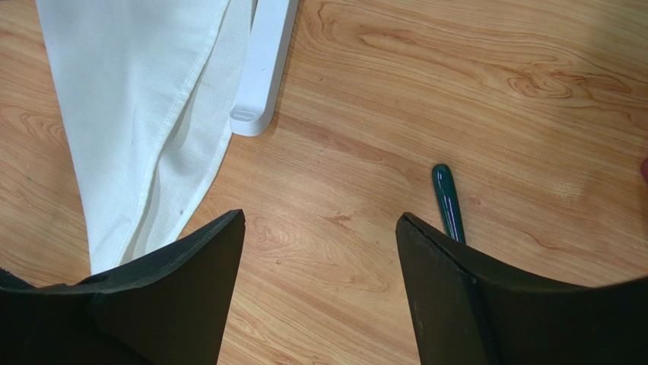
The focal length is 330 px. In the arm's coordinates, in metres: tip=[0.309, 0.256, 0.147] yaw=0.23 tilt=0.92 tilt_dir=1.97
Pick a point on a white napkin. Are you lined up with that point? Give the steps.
White napkin: pixel (147, 55)
Spot straight below the gripper: (355, 204)
Gap right in the image ≈ -0.206 m
Gap up in the image ≈ 0.148 m
Image right, in the arm's axes = (cos(yaw), sin(yaw)) = (cos(0.23), sin(0.23)) = (0.974, 0.228)
Image up, in the arm's axes = (-sin(yaw), cos(yaw)) = (-0.228, 0.974)
Move = gap right × image right + gap up × image up = -0.206 × (0.974, 0.228) + 0.148 × (-0.228, 0.974) = (-0.234, 0.097) m
New position = tip + move = (0.309, 0.256) + (-0.234, 0.097) = (0.075, 0.353) m
Distance to move = √((-0.234)² + 0.097²) = 0.253 m
Lined up (within 0.02 m)? 0.253 ≥ 0.02, so no
